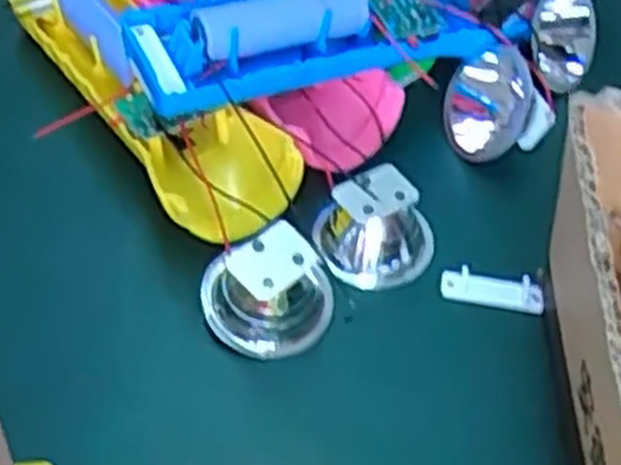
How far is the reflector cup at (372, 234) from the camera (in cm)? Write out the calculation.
Edges: (347, 178), (399, 287)
Actual span ≈ 4.4 cm
Apparent span = √((399 − 347)² + (287 − 178)²) = 121 px
Focal length ≈ 900 px
Depth = focal length × actual span ÷ apparent span = 900 × 4.4 ÷ 121 = 32.7 cm
